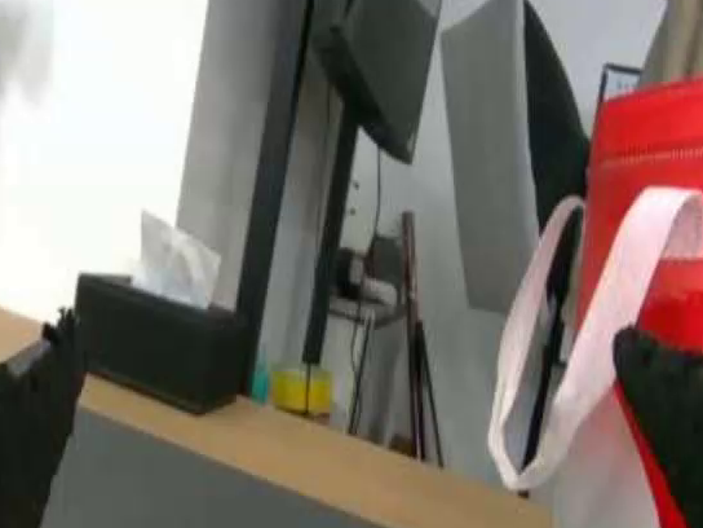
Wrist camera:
### How much distance separates the camera from pixel (110, 513)? Reply in plain English.
48.7 centimetres from the camera.

### Pixel (317, 113) is less than 80 centimetres from camera, true? Yes or no?
no

### I need to know which of pixel (212, 480) and pixel (446, 218) is farther from the camera. Reply in plain English.
It's pixel (446, 218).

### Depth estimate for pixel (44, 22), please. Reply in plain English.
Pixel (44, 22) sits about 106.6 centimetres away.

### pixel (274, 304) further from lens than pixel (98, 214)
Yes or no?
yes

